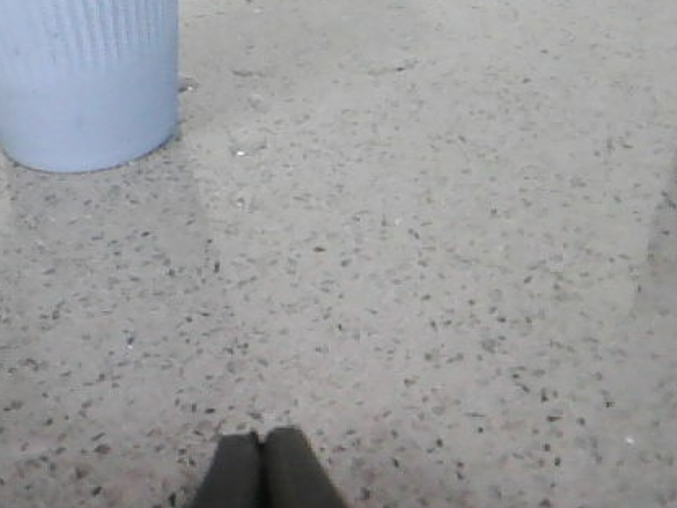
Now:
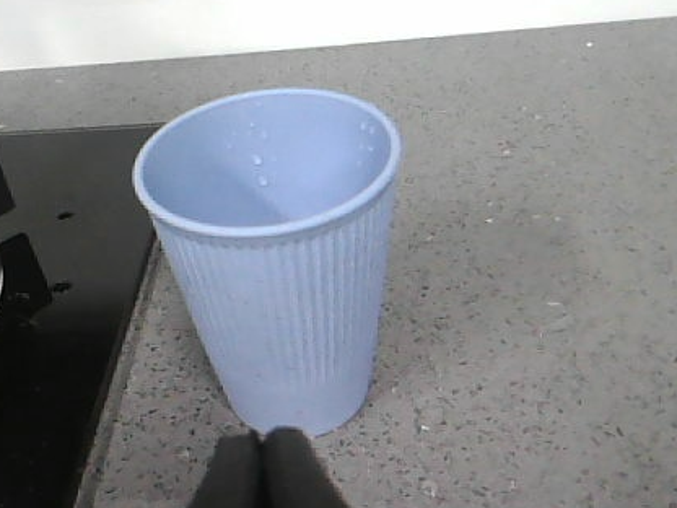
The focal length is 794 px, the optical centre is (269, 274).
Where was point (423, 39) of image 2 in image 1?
out of view
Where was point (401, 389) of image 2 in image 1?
[215, 124]
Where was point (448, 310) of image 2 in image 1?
[275, 62]
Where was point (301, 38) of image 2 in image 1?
out of view
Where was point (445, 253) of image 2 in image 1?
[274, 20]
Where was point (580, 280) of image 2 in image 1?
[420, 32]
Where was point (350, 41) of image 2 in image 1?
out of view
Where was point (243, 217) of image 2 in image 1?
out of view
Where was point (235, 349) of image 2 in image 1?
out of view
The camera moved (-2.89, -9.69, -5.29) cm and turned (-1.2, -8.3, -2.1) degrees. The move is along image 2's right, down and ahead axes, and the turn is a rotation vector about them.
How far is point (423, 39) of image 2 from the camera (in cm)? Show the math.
In image 1: out of view, so can't triangulate
Estimated depth: about 53.0 cm
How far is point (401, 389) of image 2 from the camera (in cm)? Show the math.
In image 1: (215, 124)
Lens distortion: small
Without the rotation = (215, 124) rotated by (1.2, 8.3, 2.1) degrees = (336, 107)
Shift in y = 107 - 389 = -282 px
Pixels from centre = 107 - 274 = -167 px
Depth = (focal length * move down - pixels from centre * move ahead) / shift = (794 * (-9.69) - (-167) * (-5.29)) / (-282) = (-7693.86 - 883.43) / (-282) = -8577.29 / (-282) = 30.4 cm
